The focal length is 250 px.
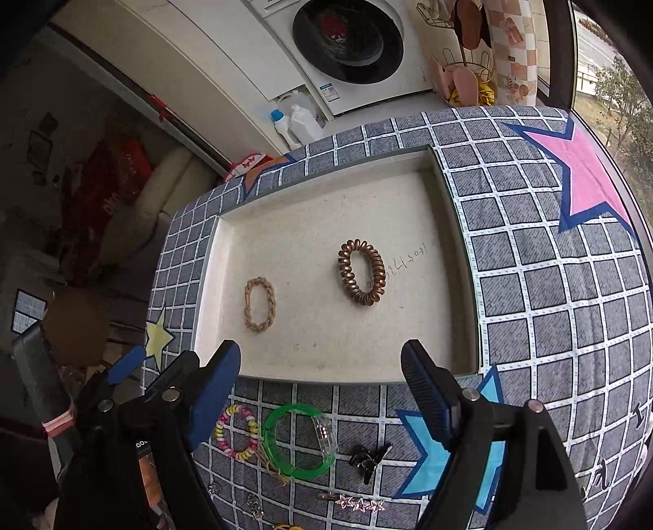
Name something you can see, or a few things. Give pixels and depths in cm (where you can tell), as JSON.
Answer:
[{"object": "white tray", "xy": [212, 261], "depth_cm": 31.7}, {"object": "tan braided band", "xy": [259, 304]}, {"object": "copper spiral hair tie", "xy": [362, 272]}, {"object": "pink-yellow bead bracelet", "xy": [238, 432]}, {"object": "green bangle", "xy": [300, 440]}, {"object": "black clip", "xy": [367, 457], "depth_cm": 16.0}]

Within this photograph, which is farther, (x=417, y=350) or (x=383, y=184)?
(x=383, y=184)

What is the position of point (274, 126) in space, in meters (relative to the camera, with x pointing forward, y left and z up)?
(1.125, 0.235, 0.795)

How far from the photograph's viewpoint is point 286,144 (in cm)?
121.7

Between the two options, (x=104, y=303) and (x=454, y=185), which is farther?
(x=104, y=303)

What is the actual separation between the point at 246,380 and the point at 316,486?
0.460 ft

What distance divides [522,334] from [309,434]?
0.206 m

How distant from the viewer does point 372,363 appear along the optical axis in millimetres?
199

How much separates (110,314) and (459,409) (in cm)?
167.8

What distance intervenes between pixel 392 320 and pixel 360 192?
145mm

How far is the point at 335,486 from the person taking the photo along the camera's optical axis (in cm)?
17.3

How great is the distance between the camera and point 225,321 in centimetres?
29.7

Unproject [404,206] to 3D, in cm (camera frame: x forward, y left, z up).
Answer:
(23.3, -8.4, 7.1)

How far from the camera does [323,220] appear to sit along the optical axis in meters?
0.274

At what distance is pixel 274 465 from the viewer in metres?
0.202

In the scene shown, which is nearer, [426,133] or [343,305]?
[343,305]

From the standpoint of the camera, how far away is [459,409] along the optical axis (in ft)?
0.206

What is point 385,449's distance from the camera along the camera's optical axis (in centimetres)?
16.4
